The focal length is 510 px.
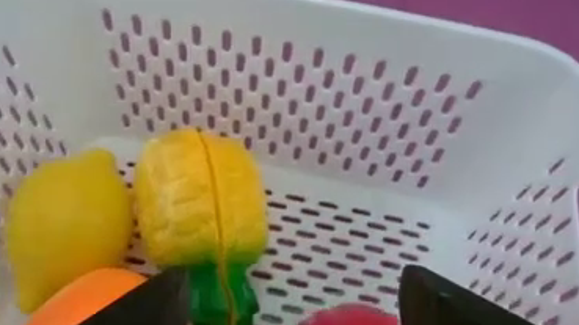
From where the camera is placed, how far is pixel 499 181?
0.189 meters

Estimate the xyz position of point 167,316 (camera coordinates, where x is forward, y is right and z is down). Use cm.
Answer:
(8.3, -2.1, 2.6)

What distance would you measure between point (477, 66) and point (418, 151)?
43 millimetres

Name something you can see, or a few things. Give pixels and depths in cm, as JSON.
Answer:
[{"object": "lemon", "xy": [66, 226], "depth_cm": 15.6}]

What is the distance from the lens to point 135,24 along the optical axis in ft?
0.587

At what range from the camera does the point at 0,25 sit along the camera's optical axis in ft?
0.500

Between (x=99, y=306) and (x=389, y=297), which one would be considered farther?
(x=389, y=297)

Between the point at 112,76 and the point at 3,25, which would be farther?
the point at 112,76

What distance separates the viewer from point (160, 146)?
17.2cm

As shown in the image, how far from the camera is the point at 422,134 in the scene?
0.194 metres

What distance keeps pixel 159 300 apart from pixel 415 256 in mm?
144

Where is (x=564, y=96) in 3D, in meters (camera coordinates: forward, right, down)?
(0.160, 0.082, -0.019)

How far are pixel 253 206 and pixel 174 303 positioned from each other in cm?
8.5

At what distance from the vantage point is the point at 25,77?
16.6cm

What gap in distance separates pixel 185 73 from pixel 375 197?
0.094m

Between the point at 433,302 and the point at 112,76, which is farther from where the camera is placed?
the point at 112,76

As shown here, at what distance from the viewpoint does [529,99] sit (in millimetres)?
169

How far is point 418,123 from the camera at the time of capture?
19.1 centimetres
